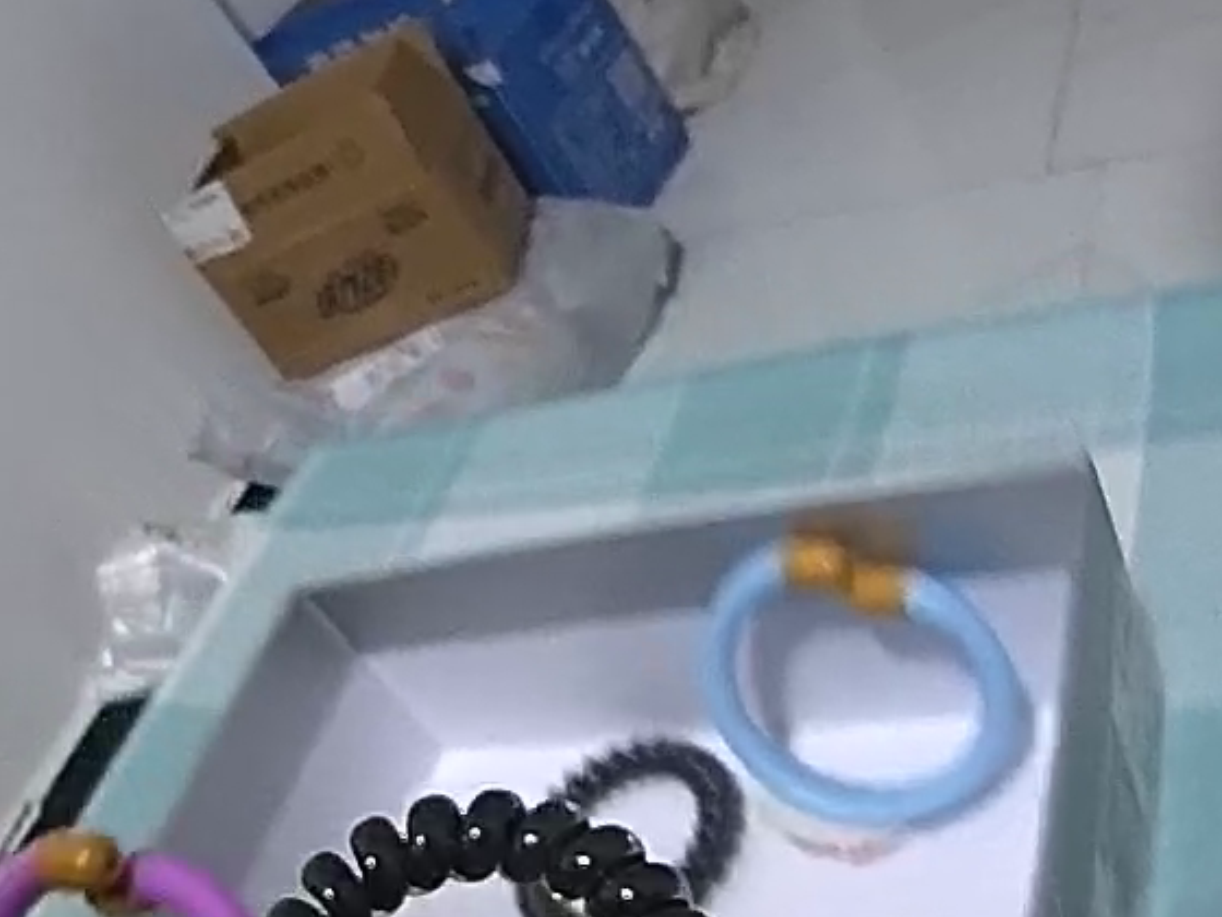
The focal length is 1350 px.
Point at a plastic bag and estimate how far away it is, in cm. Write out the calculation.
Position in the image: (594, 282)
Opposite edges: (252, 481), (670, 237)
Apparent size = √((670 − 252)² + (481 − 237)²) = 484 px
True size ≈ 46.5 cm
Depth = focal length × true size ÷ apparent size = 1350 × 46.5 ÷ 484 = 129.7 cm
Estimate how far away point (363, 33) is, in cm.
128.6
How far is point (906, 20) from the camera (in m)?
1.45
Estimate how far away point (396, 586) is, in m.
0.29
